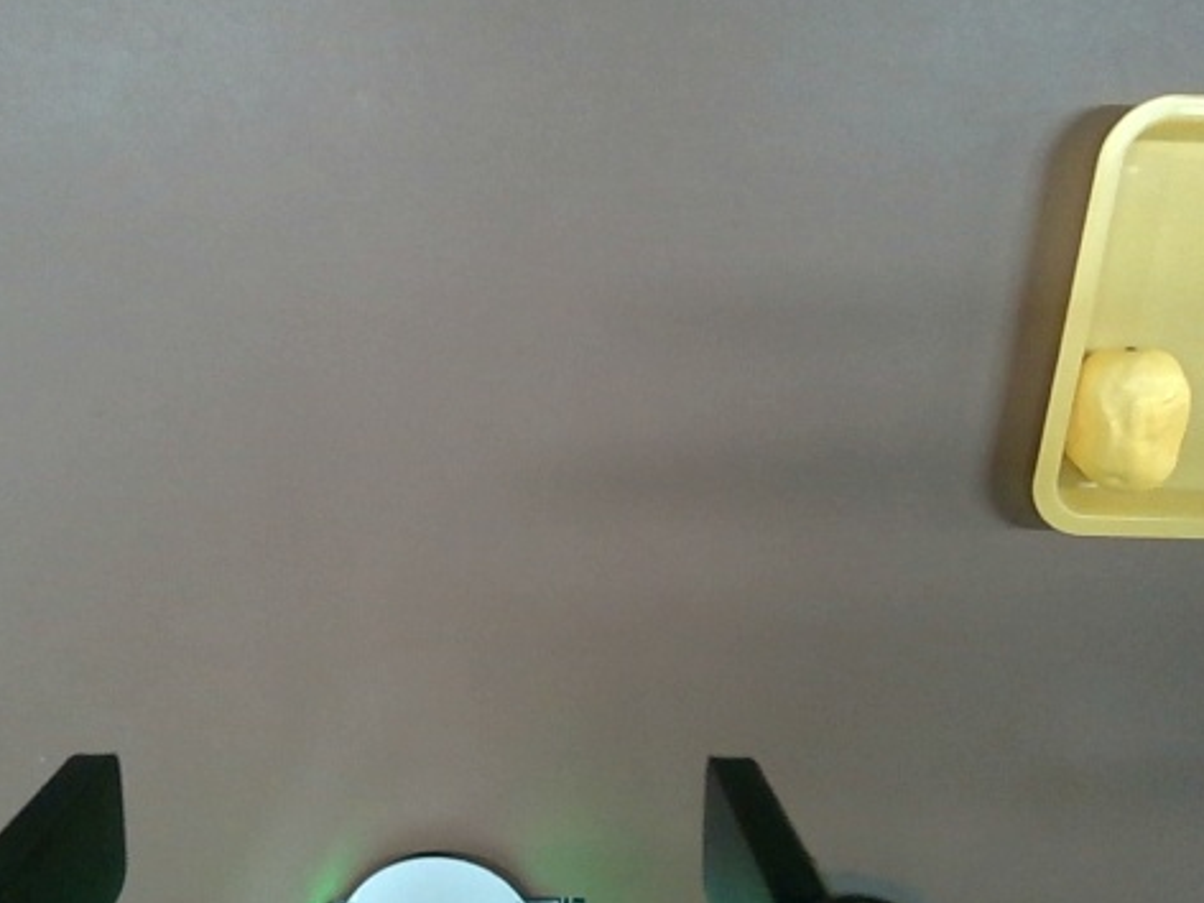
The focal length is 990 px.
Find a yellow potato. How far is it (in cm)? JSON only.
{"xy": [1128, 414], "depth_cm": 57.9}
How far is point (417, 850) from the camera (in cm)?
72.2
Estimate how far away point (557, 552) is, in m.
0.654
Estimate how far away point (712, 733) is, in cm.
68.8
